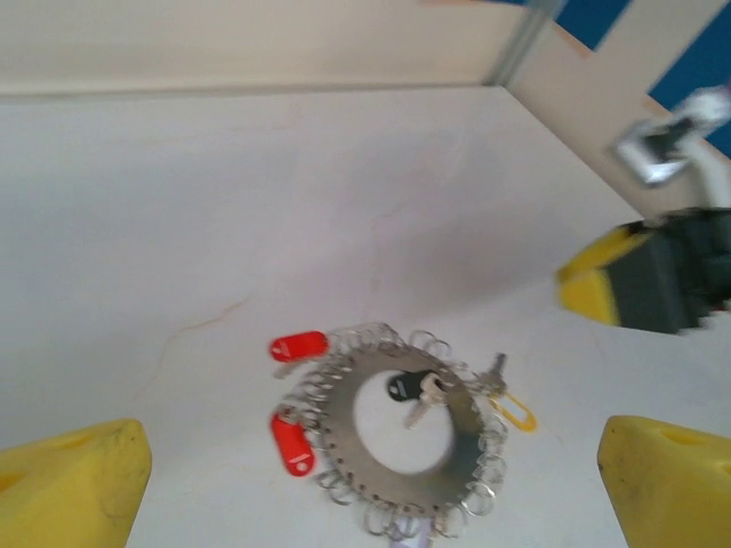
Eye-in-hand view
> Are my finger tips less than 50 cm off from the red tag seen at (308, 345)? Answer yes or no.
yes
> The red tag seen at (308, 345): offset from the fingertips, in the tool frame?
left 5.0 cm, down 14.2 cm, forward 23.8 cm
